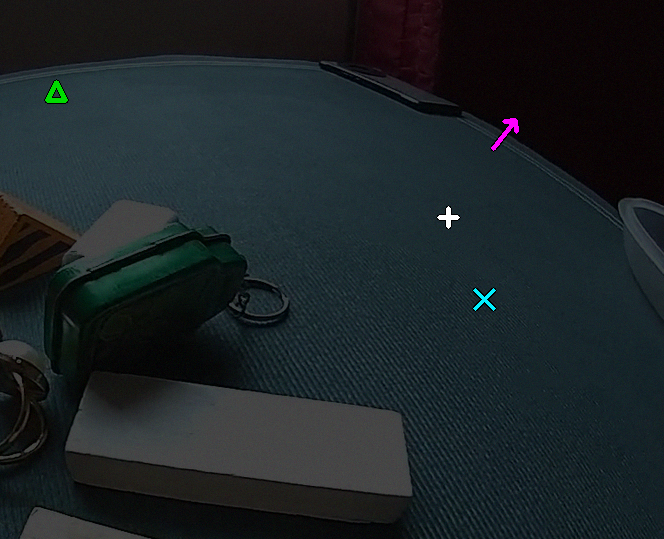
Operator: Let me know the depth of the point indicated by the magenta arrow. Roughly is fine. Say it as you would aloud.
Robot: Seventy-four centimetres
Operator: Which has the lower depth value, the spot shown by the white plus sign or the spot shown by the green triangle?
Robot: The spot shown by the white plus sign
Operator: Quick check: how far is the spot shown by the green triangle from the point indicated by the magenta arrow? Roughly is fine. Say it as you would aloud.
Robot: Sixty centimetres
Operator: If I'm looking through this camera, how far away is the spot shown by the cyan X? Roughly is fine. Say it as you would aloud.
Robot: Twenty-five centimetres
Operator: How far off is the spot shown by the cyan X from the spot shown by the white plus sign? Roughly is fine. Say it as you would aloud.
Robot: Eight centimetres
